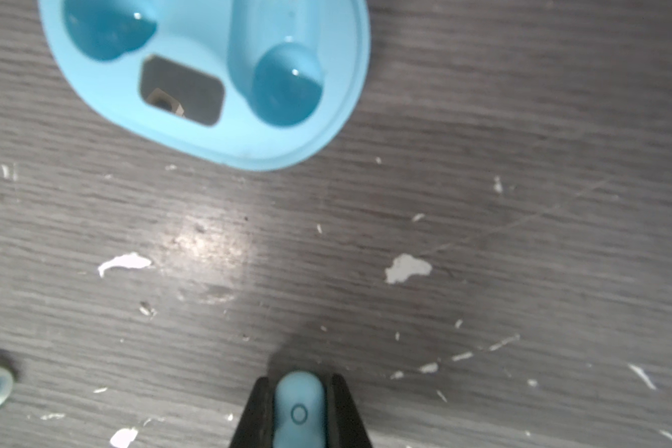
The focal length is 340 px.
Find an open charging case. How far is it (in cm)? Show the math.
Location: (272, 150)
Opposite edges: (44, 32), (370, 32)
Span in the image = 370 − 44 = 326 px
Physical span ≈ 5.9 cm
Depth = focal length × physical span / span in the image = 340 × 5.9 / 326 = 6.2 cm
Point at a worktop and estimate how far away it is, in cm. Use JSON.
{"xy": [571, 207], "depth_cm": 7.6}
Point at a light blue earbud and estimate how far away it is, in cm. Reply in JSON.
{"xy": [298, 437], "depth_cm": 8.3}
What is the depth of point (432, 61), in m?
0.071
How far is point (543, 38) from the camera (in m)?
0.068
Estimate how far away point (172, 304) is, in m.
0.094
